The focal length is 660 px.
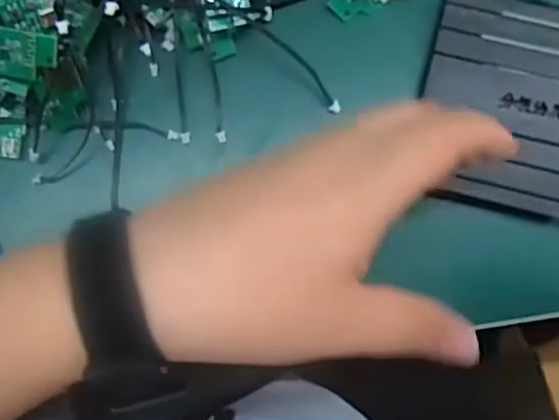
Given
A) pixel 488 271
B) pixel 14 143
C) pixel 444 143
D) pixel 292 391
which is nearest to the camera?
pixel 444 143

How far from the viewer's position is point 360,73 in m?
0.34

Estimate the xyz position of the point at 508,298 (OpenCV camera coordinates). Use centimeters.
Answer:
(12.0, 4.7, 36.9)

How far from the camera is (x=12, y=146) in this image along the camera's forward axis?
0.33m

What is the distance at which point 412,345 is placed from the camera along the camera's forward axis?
0.24 m

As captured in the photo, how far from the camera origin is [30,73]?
0.30 meters

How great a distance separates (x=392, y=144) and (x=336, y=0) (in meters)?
0.15

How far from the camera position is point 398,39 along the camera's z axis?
1.136 feet

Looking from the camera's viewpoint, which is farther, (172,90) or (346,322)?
(172,90)

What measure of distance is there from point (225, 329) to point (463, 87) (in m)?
0.20

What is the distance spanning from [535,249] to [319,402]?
0.16 metres

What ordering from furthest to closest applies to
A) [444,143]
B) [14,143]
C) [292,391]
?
[292,391] → [14,143] → [444,143]

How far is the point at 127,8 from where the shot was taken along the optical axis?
0.32m

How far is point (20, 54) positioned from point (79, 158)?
0.199ft

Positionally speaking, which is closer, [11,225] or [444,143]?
[444,143]

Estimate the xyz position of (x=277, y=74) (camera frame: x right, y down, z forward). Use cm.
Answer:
(-0.2, -7.0, 34.4)

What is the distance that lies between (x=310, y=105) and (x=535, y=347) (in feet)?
1.56

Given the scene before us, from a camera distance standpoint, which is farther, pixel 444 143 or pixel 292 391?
pixel 292 391

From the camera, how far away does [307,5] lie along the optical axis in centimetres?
34.7

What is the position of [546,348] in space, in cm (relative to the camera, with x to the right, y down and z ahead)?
(26.5, 14.0, 70.4)

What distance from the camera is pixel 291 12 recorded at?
34.6 centimetres

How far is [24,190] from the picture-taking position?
0.33m

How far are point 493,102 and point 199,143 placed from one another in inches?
5.73
